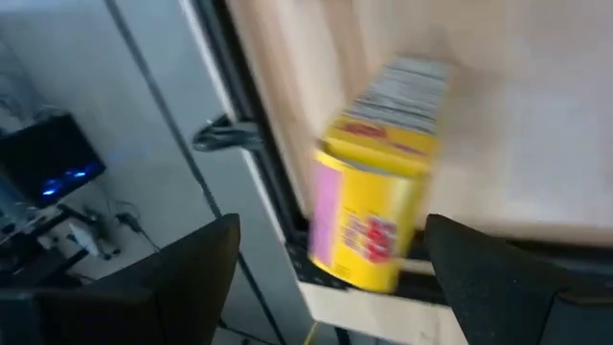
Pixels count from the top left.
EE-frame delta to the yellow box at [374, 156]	Right: 13 millimeters, up: 24 millimeters, forward: 8 millimeters
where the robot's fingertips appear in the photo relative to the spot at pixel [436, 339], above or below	Above
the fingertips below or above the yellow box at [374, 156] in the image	Below
